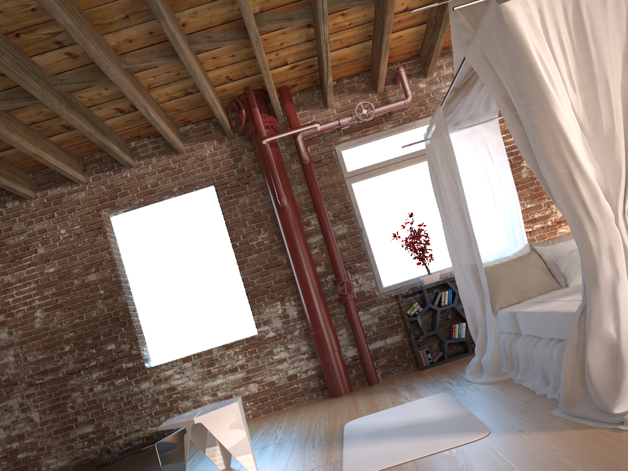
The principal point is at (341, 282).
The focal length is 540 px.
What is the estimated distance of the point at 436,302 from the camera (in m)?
5.74

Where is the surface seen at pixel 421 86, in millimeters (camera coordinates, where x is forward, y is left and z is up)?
(6151, -901, 2223)

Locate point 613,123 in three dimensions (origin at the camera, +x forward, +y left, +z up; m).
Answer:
(2.54, -1.28, 0.75)

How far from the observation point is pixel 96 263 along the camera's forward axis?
19.8ft

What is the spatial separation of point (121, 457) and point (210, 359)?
10.6ft

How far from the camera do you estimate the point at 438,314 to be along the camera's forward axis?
5.72 meters

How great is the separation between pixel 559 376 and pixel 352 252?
3.25 meters

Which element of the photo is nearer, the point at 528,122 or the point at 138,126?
the point at 528,122

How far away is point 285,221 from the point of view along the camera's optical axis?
5.76 m

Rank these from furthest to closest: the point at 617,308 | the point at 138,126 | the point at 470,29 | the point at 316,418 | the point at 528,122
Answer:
the point at 138,126
the point at 316,418
the point at 470,29
the point at 528,122
the point at 617,308

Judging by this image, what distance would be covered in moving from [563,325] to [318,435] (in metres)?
2.01

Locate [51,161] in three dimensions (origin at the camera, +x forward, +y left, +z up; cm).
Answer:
(541, 289, 121)

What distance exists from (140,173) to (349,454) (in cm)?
428

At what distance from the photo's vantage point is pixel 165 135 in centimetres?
557

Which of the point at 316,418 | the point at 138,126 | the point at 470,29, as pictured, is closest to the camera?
the point at 470,29

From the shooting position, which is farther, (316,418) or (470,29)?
(316,418)

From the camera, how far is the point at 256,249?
606cm

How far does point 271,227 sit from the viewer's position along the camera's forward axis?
19.9 feet

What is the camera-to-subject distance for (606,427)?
2.43 meters

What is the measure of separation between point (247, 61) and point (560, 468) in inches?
179

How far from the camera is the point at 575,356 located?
2.72 metres

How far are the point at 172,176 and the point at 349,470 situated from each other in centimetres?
431

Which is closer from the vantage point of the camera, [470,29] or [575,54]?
[575,54]
